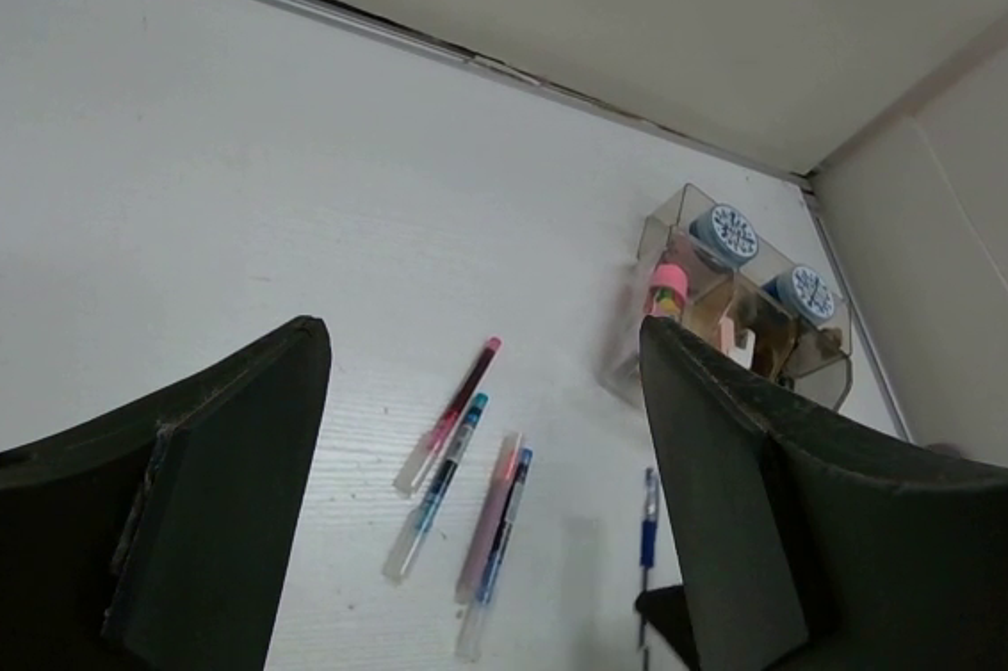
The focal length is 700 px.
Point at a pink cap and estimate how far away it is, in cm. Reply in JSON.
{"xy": [668, 274], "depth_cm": 63.3}
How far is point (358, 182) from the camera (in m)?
0.557
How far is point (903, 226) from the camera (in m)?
0.892
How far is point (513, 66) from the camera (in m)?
0.762
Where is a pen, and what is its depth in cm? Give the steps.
Position in the image: (410, 538)
Endpoints: (390, 579), (483, 394)
Size in pixels = √((483 - 390)² + (579 - 394)²) = 207 px
Real size ≈ 14.0 cm
Depth = focal length · real size / size in pixels = 700 · 14.0 / 207 = 47.3 cm
